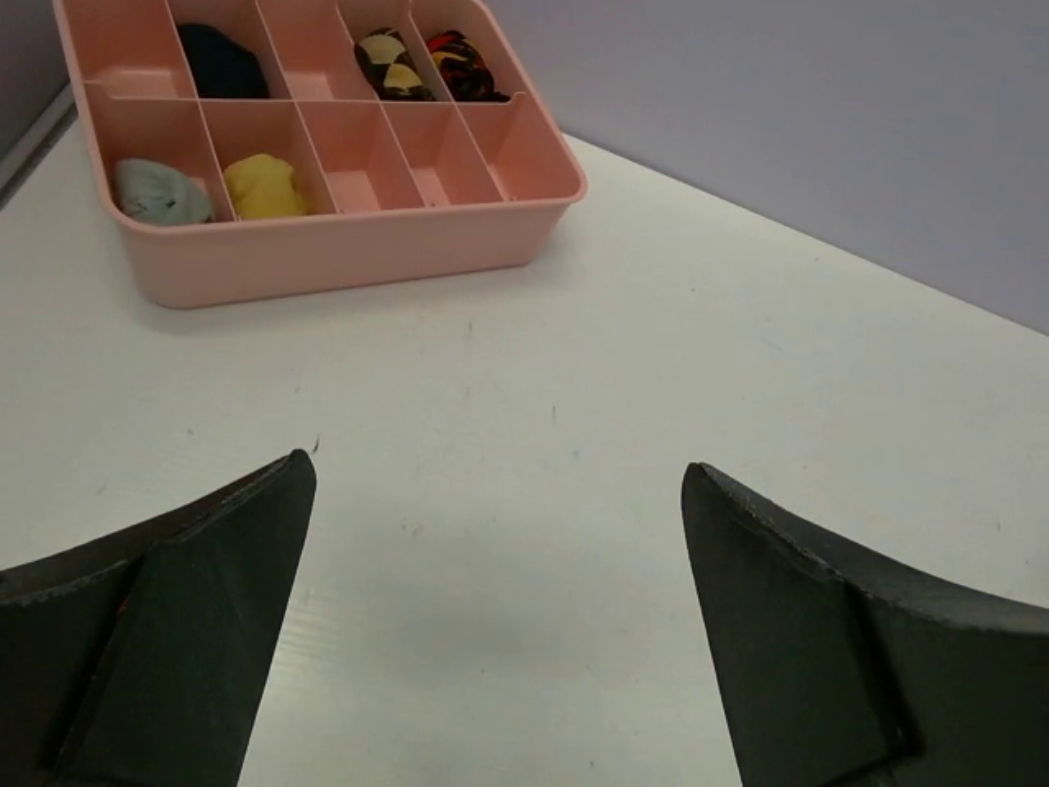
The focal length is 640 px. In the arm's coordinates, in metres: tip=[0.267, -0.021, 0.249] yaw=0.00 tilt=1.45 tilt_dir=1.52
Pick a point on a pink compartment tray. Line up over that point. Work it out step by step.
Pink compartment tray: pixel (390, 184)
Spot straight below the gripper: (347, 655)
Gap right in the picture: about -0.023 m (as if seen from straight overhead; perspective puts the point's pixel right of the landing spot)
Gap up in the picture: about 0.326 m
Picture right, in the arm's axes = (cos(yaw), sin(yaw)) = (cos(0.00), sin(0.00)) = (1.000, 0.000)
Picture up, in the arm's axes = (-sin(yaw), cos(yaw)) = (0.000, 1.000)
Move = gap right * picture right + gap up * picture up = -0.023 * (1.000, 0.000) + 0.326 * (0.000, 1.000) = (-0.023, 0.326) m
Target = tip + move = (0.267, -0.021) + (-0.023, 0.326) = (0.244, 0.305) m
Length of the move = sqrt((-0.023)^2 + 0.326^2) = 0.327 m
Lined up before moving (within 0.02 m)? 0.327 >= 0.02, so no
